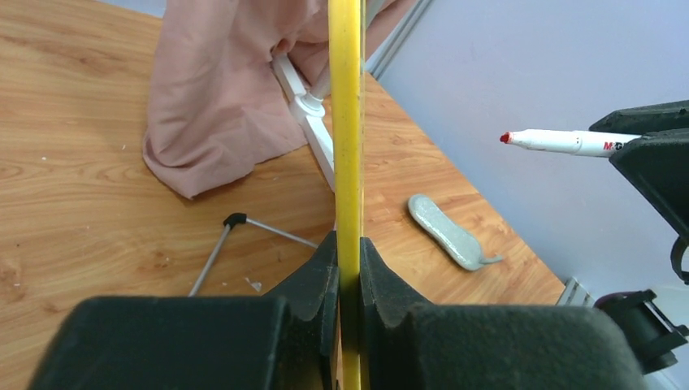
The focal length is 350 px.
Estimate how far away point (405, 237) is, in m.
0.513
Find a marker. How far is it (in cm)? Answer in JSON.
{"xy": [569, 142], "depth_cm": 13.4}
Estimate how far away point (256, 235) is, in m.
0.363
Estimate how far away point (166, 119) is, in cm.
31.6
